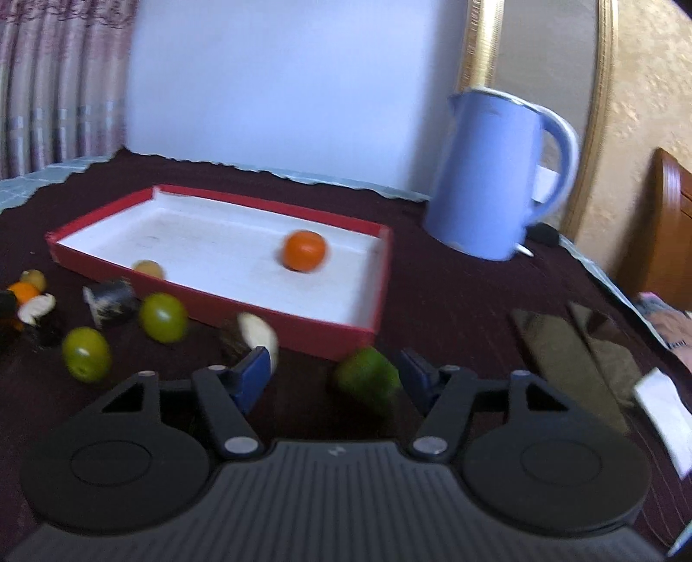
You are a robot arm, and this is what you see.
Would you say the spot at pixel (553, 297) or the green fruit @ (368, 377) is farther from the camera? Reply in plain English.
The spot at pixel (553, 297) lies farther out.
closer one? the spot at pixel (113, 100) / the spot at pixel (362, 363)
Reply in plain English.
the spot at pixel (362, 363)
Which one is closer up, the spot at pixel (517, 151) or the spot at pixel (137, 299)? Reply in plain English.
Going with the spot at pixel (137, 299).
Between the spot at pixel (399, 83) and the spot at pixel (161, 129), what's closest to the camera? Reply in plain English.
Looks like the spot at pixel (399, 83).
Based on this photo, what's the distance between the green fruit @ (368, 377) and the spot at pixel (161, 129)? (in cm) Reply in plain English.
It's about 118.3 cm.
